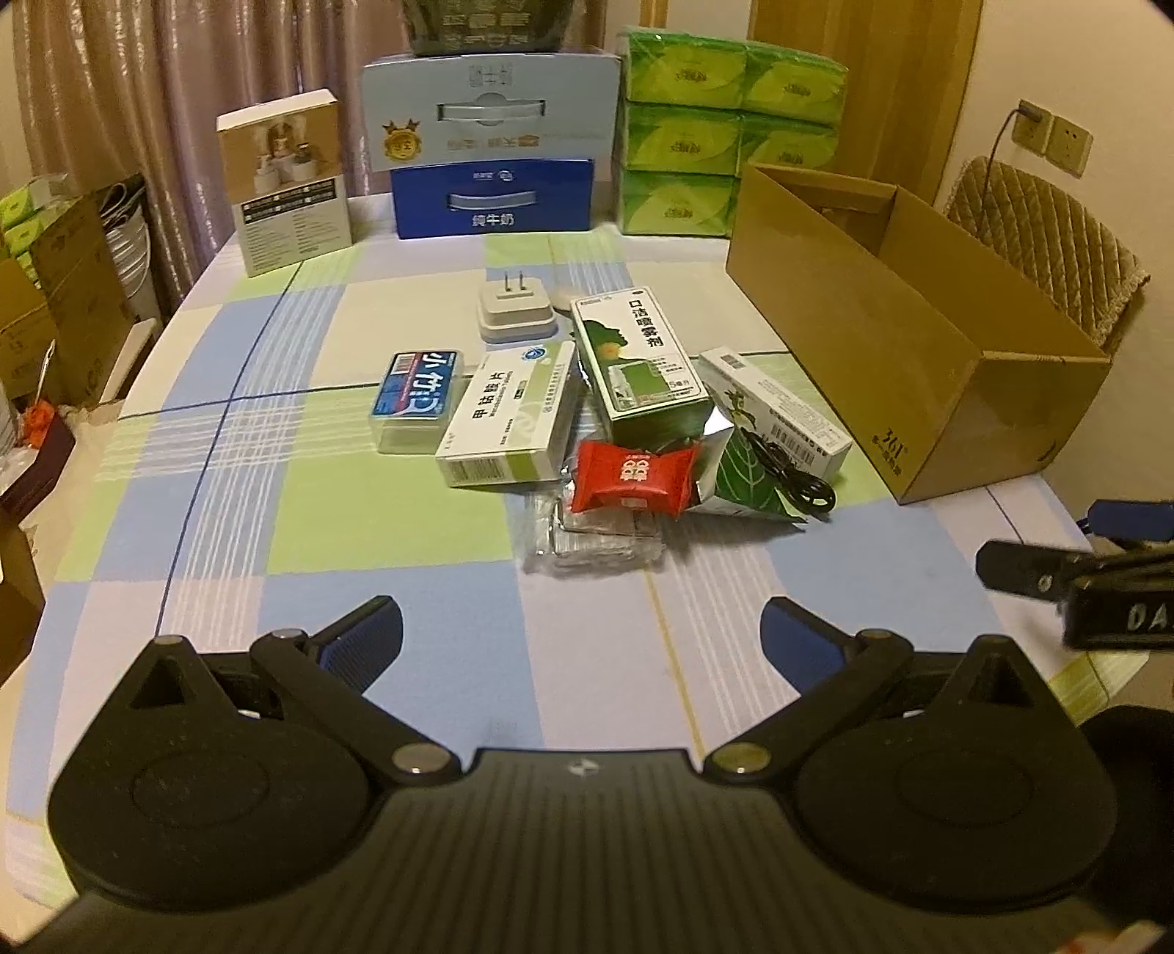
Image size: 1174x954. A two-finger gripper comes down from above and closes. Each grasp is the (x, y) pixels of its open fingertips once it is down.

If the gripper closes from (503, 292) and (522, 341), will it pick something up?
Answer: Yes

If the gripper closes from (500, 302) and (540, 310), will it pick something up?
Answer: No

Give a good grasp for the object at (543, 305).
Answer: [[467, 321], [558, 310]]

